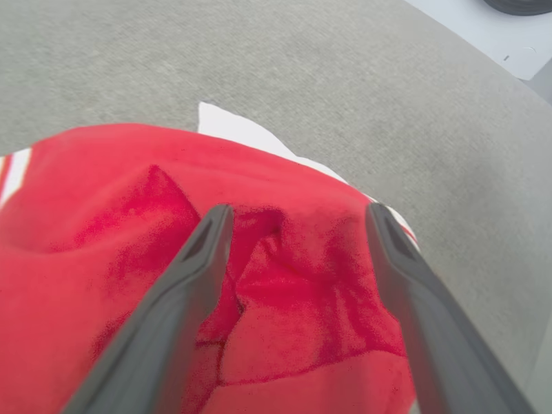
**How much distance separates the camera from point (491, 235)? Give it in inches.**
9.3 inches

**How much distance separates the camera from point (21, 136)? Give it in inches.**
7.7 inches

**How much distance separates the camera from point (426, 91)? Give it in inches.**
12.1 inches

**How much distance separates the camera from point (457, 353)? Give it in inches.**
2.3 inches

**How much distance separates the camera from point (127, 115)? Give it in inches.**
8.5 inches

